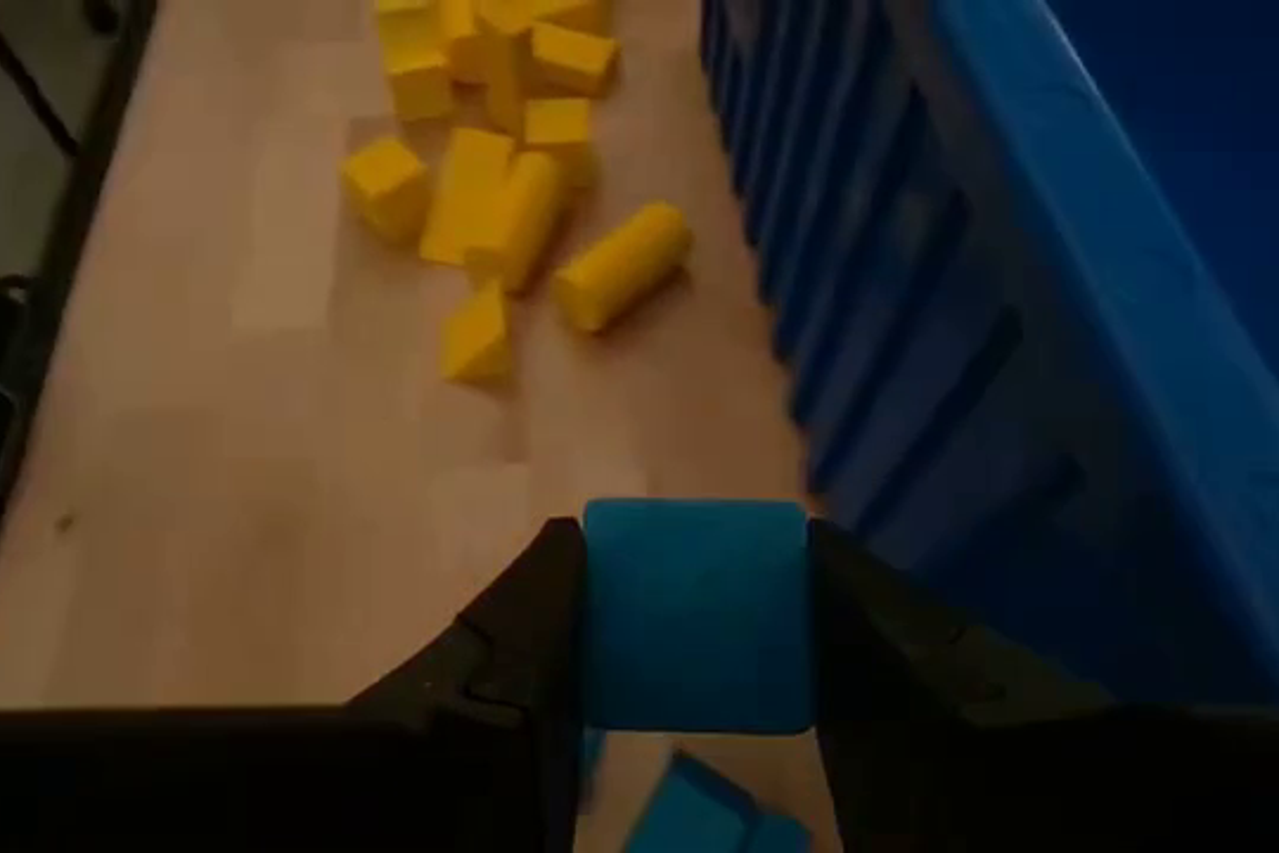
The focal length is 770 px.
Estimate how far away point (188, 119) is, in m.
0.400
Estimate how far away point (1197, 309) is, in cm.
9.8
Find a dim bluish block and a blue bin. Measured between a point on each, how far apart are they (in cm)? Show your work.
Dim bluish block: at (697, 591), depth ≈ 9.4 cm
Blue bin: at (1045, 176), depth ≈ 11.0 cm
Difference in the image plane ≈ 7.7 cm
Depth difference = 11.0 - 9.4 = 1.6 cm
Distance = sqrt(difference in the image plane^2 + depth difference^2) = sqrt(7.7^2 + 1.6^2) = 7.9 cm
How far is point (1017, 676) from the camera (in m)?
0.065
